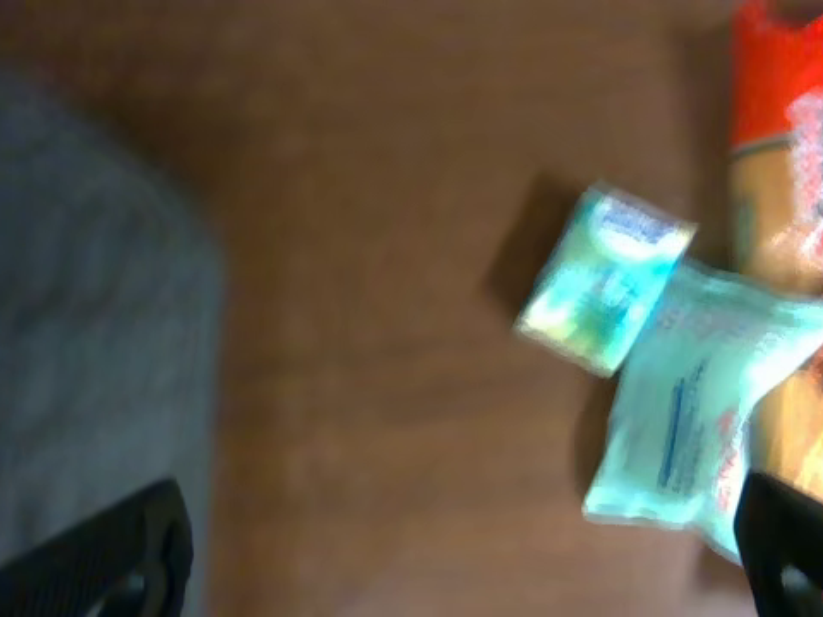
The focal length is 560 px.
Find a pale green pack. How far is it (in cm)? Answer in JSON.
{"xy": [729, 336], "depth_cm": 24.4}
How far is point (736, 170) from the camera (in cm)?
27.1
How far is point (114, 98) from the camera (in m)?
0.297
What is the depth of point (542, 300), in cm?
26.1
